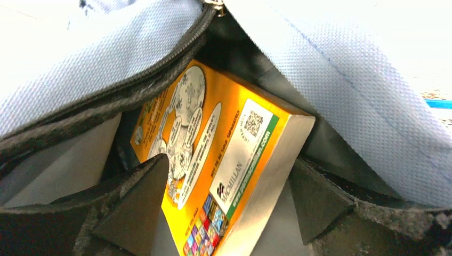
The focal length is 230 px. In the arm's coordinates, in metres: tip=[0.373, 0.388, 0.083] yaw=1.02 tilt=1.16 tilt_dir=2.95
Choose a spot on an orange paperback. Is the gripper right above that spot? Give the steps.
Orange paperback: pixel (213, 133)
Where the gripper would land: (226, 158)
Offset right in the image ≈ -0.004 m
Offset up in the image ≈ 0.016 m
Image right, in the arm's axes = (cos(yaw), sin(yaw)) = (cos(1.02), sin(1.02)) = (0.523, 0.852)
Image up, in the arm's axes = (-sin(yaw), cos(yaw)) = (-0.852, 0.523)
Move = offset right · image right + offset up · image up = -0.004 · (0.523, 0.852) + 0.016 · (-0.852, 0.523) = (-0.016, 0.005) m
Goal = tip + move = (0.373, 0.388) + (-0.016, 0.005) = (0.357, 0.393) m
Distance to move = √((-0.016)² + 0.005²) = 0.017 m
Lined up (within 0.02 m)? 0.017 < 0.02, so yes
